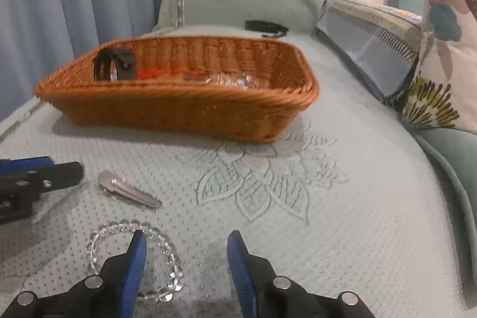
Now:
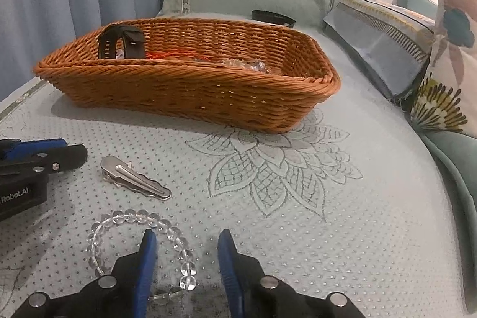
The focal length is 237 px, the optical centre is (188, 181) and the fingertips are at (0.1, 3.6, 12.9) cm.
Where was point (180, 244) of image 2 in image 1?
[169, 249]
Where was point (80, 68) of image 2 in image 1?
[76, 91]
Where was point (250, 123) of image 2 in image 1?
[237, 135]
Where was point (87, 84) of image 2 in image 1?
[84, 104]
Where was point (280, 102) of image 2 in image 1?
[262, 115]
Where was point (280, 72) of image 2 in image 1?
[267, 84]
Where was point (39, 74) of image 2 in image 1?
[39, 96]
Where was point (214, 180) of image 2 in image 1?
[202, 190]
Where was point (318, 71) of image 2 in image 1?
[300, 81]
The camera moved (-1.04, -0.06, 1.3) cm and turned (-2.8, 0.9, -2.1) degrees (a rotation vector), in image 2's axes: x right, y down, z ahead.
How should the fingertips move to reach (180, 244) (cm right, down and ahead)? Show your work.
In image 1: (169, 249)
Lens distortion: small
With the camera's turn undone = (169, 249) rotated by (2.8, -0.9, 2.1) degrees = (163, 236)
Disparity in x = 163 − 180 = -17 px
Pixels from centre = 163 − 188 = -25 px
Depth = (focal length × move right − pixels from centre × move ahead) / disparity = (237 × (-1.04) − (-25) × 1.3) / (-17) = (-246.48 − (-32.5)) / (-17) = -213.98 / (-17) = 12.6 cm
Right of the camera ≈ -0.4 cm
Down from the camera ≈ 3.5 cm
Offset = (right, down, depth) − fingertips = (-0.4, 3.5, 12.6) − (0.1, 3.6, 12.9) = (-0.5, -0.1, -0.3) cm
Between the fingers? yes
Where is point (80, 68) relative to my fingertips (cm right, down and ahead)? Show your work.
In image 1: (76, 91)
Lens distortion: too large to triangulate
Estimated depth ≈ 16.3 cm
Right of the camera ≈ -8.9 cm
Down from the camera ≈ -9.2 cm
Offset = (right, down, depth) − fingertips = (-8.9, -9.2, 16.3) − (0.1, 3.6, 12.9) = (-9.0, -12.8, 3.4) cm
Between the fingers? no
